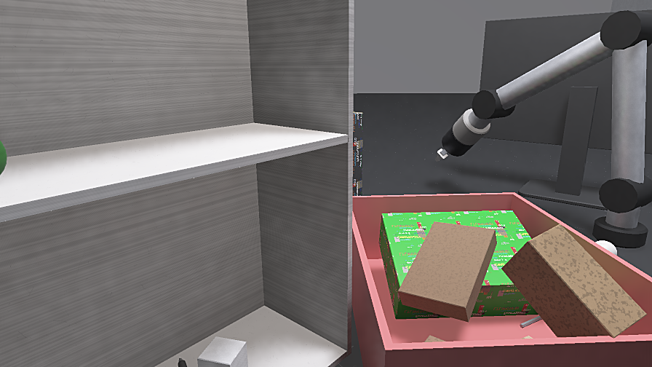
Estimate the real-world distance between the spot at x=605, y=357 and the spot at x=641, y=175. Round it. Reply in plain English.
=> About 57 cm apart.
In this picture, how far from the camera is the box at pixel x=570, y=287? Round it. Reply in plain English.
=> 36 cm or so.
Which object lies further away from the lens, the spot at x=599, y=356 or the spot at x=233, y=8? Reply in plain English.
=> The spot at x=233, y=8 is further.
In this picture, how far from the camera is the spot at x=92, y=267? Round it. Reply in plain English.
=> That's 40 cm.
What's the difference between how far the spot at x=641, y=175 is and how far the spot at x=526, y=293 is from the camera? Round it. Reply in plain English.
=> Something like 35 cm.
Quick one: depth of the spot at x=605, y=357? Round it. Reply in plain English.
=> It's about 34 cm away.
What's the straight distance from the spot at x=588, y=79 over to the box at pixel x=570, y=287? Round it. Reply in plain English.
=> They're about 85 cm apart.
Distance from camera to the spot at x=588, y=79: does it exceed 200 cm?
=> No.
